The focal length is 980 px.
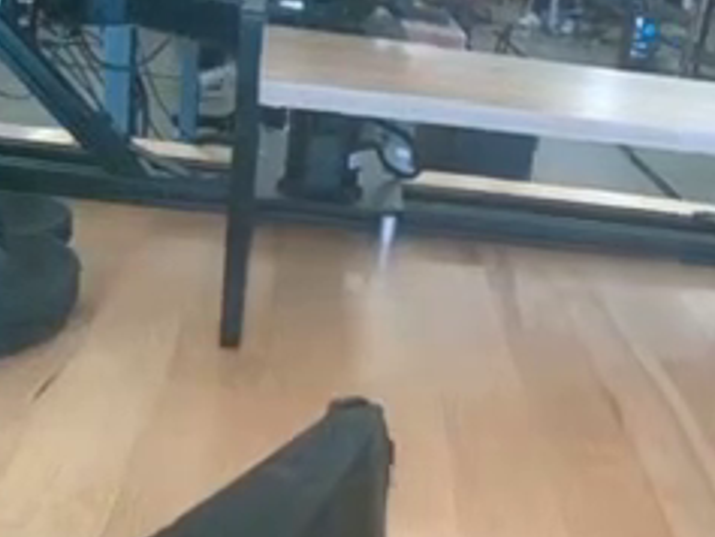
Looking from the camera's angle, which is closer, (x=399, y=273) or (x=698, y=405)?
(x=698, y=405)

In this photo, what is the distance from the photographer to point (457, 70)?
586 mm

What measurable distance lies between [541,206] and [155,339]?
1.207ft

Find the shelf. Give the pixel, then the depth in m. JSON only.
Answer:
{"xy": [547, 107], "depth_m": 0.519}

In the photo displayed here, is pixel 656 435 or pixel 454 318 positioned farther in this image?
pixel 454 318

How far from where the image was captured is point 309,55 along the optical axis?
0.586 meters

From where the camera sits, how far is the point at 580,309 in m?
0.646

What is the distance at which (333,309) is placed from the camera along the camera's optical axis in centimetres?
60.6

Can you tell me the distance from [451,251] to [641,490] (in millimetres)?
312

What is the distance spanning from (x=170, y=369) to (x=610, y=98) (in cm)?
29.5

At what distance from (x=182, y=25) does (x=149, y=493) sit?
484 mm

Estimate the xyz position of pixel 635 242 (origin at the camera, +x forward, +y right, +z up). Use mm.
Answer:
(769, 223, 21)

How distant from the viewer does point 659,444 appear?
0.488m

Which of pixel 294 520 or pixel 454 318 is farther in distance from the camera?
pixel 454 318

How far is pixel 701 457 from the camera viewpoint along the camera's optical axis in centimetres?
47.9

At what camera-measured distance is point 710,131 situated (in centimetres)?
51.4

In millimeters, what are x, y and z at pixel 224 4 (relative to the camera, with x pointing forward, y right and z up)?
(784, -99, 203)

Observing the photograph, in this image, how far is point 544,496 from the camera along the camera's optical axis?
17.11 inches
